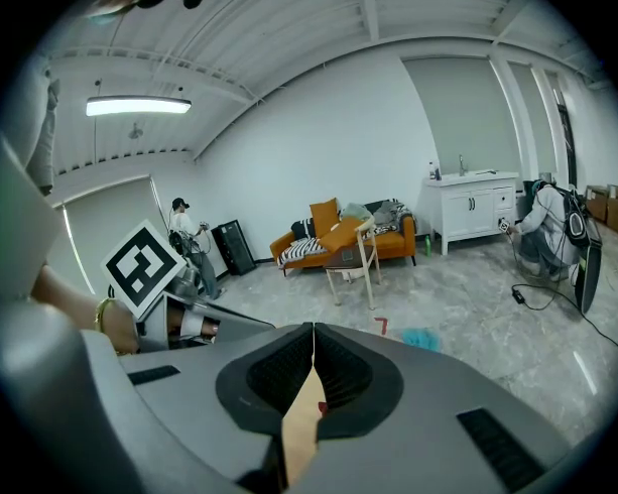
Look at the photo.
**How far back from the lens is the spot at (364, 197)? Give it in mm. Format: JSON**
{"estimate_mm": 1898}

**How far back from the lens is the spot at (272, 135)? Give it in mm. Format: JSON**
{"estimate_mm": 2010}

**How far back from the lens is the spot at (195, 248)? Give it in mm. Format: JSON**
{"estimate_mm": 1911}

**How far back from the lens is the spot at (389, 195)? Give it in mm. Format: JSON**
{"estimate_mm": 1760}

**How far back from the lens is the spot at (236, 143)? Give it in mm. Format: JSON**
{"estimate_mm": 2266}

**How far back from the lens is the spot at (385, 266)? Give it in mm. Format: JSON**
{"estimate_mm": 1587}

